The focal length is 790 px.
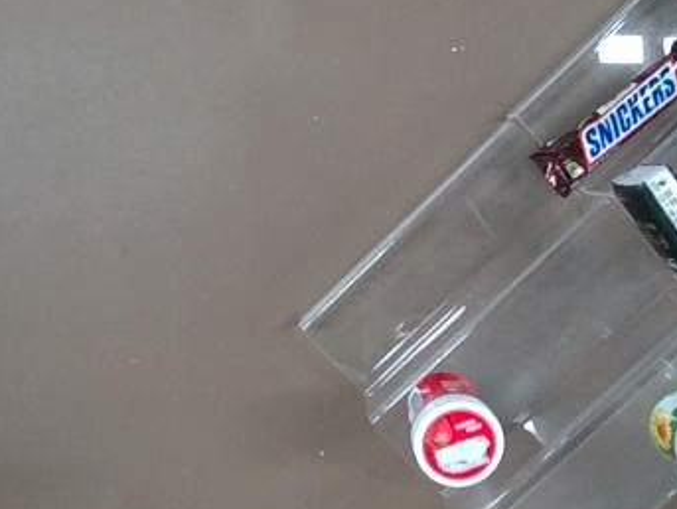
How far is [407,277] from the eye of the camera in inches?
24.45

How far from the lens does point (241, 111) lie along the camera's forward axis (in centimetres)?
61.4

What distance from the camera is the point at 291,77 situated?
611mm

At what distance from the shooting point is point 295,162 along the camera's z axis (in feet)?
2.024

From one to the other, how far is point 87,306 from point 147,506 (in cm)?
17.1

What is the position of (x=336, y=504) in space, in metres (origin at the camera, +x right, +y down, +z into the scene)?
(-0.002, 0.205, 0.637)

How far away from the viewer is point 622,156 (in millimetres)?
586

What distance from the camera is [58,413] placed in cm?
64.0

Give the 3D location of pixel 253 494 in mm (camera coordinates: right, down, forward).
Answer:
(-69, 197, 639)

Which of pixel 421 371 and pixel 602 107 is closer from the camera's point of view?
pixel 602 107

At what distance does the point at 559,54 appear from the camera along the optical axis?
0.604 metres

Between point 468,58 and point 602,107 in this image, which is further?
point 468,58

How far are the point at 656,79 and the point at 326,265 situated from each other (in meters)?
0.273

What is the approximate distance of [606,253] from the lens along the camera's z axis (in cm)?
61.0

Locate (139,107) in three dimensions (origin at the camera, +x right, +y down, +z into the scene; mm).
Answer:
(-155, -115, 616)

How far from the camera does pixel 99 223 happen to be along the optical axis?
62.5cm

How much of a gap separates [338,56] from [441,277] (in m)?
0.190

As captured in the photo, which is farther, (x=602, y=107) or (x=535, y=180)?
(x=535, y=180)

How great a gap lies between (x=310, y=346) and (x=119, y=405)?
16.4cm

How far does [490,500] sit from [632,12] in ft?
1.237

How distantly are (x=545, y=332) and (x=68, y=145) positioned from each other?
1.325ft
